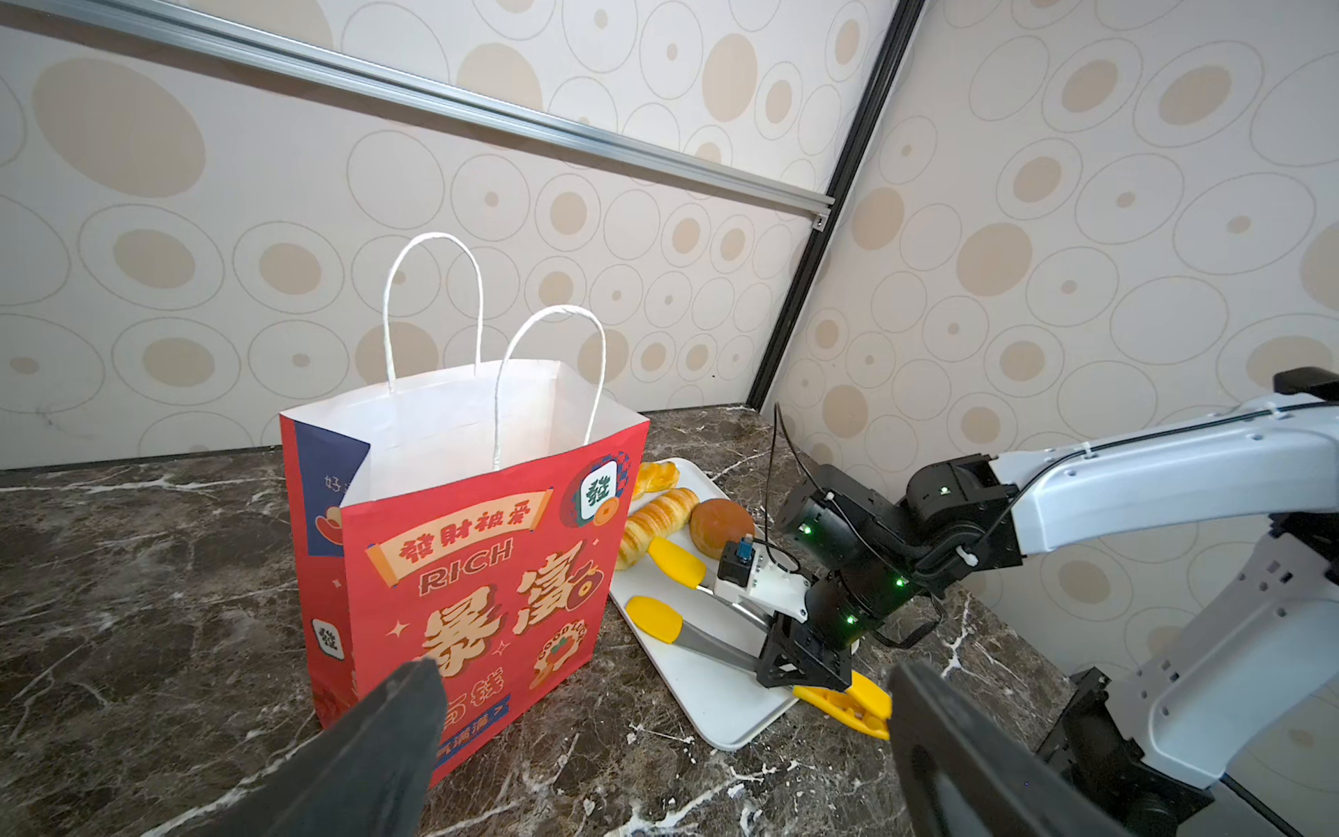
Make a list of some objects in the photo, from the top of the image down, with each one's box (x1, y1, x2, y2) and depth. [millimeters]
- red paper bag: [281, 233, 648, 784]; 271 mm
- white tray: [611, 458, 797, 751]; 480 mm
- striped bread roll: [616, 488, 699, 569]; 653 mm

